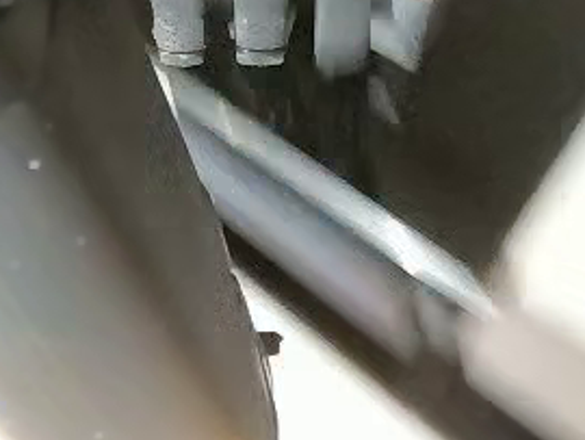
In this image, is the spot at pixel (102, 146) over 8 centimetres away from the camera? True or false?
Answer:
False.
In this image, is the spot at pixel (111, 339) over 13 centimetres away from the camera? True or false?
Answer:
False.
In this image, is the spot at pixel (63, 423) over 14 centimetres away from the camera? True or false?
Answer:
False.
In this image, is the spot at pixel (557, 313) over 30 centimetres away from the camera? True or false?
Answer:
False.
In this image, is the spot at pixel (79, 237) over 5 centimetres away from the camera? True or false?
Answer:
True.
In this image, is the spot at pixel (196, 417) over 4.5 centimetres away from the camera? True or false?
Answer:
True.
